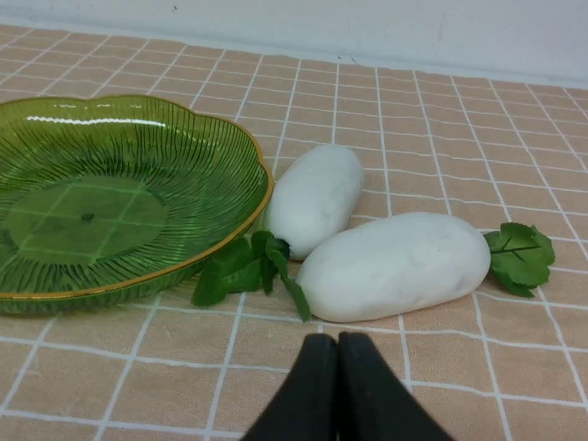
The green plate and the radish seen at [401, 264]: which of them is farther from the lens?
green plate
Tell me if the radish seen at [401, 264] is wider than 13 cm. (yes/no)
no
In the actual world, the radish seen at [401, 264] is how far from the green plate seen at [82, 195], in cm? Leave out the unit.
22.5
